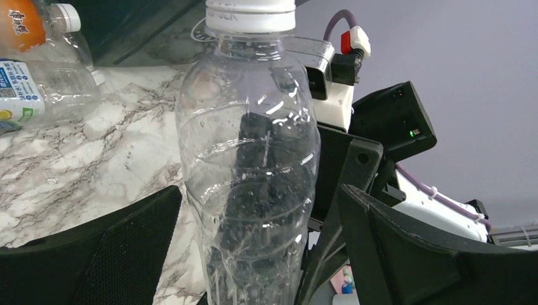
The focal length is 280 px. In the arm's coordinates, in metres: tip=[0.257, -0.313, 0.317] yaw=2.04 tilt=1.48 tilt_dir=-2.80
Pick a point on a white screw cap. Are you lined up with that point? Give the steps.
White screw cap: at (251, 17)
Where the gripper would land if it went straight down: (37, 257)
Offset right in the image ≈ -0.066 m (as if seen from straight overhead; perspective puts the point's pixel right of the landing spot)
Offset up in the image ≈ 0.029 m
Image right, in the arm's axes = (cos(yaw), sin(yaw)) = (cos(2.04), sin(2.04)) = (-0.452, 0.892)
Image up, in the arm's axes = (-sin(yaw), cos(yaw)) = (-0.892, -0.452)
Move = offset right · image right + offset up · image up = -0.066 · (-0.452, 0.892) + 0.029 · (-0.892, -0.452) = (0.004, -0.072) m
Target = tip + move = (0.257, -0.313) + (0.004, -0.072) = (0.261, -0.385) m
Distance to move = √(0.004² + (-0.072)²) = 0.072 m
Lined up (within 0.02 m)? 0.072 ≥ 0.02, so no
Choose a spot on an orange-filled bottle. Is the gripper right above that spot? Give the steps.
Orange-filled bottle: at (25, 22)
Where the gripper would land if it went straight down: (37, 257)
Offset right in the image ≈ -0.116 m
Offset up in the image ≈ 0.201 m
Image right, in the arm's axes = (cos(yaw), sin(yaw)) = (cos(2.04), sin(2.04)) = (-0.452, 0.892)
Image up, in the arm's axes = (-sin(yaw), cos(yaw)) = (-0.892, -0.452)
Move = offset right · image right + offset up · image up = -0.116 · (-0.452, 0.892) + 0.201 · (-0.892, -0.452) = (-0.127, -0.194) m
Target = tip + move = (0.257, -0.313) + (-0.127, -0.194) = (0.130, -0.507) m
Distance to move = √((-0.127)² + (-0.194)²) = 0.232 m
Lined up (within 0.02 m)? 0.232 ≥ 0.02, so no
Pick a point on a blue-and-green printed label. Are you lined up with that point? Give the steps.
Blue-and-green printed label: at (21, 93)
Where the gripper would land if it went straight down: (37, 257)
Offset right in the image ≈ -0.088 m
Offset up in the image ≈ 0.141 m
Image right, in the arm's axes = (cos(yaw), sin(yaw)) = (cos(2.04), sin(2.04)) = (-0.452, 0.892)
Image up, in the arm's axes = (-sin(yaw), cos(yaw)) = (-0.892, -0.452)
Move = offset right · image right + offset up · image up = -0.088 · (-0.452, 0.892) + 0.141 · (-0.892, -0.452) = (-0.086, -0.142) m
Target = tip + move = (0.257, -0.313) + (-0.086, -0.142) = (0.171, -0.455) m
Distance to move = √((-0.086)² + (-0.142)²) = 0.166 m
Lined up (within 0.02 m)? 0.166 ≥ 0.02, so no
